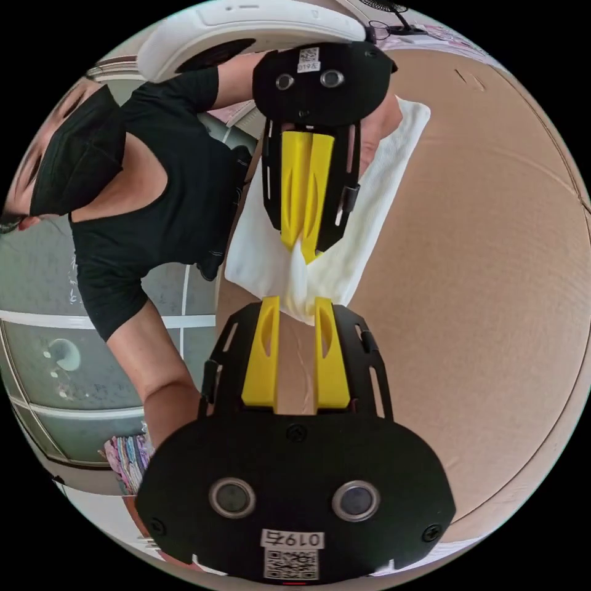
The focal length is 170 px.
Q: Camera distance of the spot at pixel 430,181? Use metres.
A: about 0.182 m
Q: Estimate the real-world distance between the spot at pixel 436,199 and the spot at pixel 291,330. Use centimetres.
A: about 36.3 cm
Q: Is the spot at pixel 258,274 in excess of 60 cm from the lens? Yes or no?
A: no
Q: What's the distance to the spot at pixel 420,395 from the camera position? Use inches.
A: about 7.9 in
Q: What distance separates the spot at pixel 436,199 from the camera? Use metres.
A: about 0.180 m
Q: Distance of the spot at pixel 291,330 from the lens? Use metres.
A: about 0.371 m
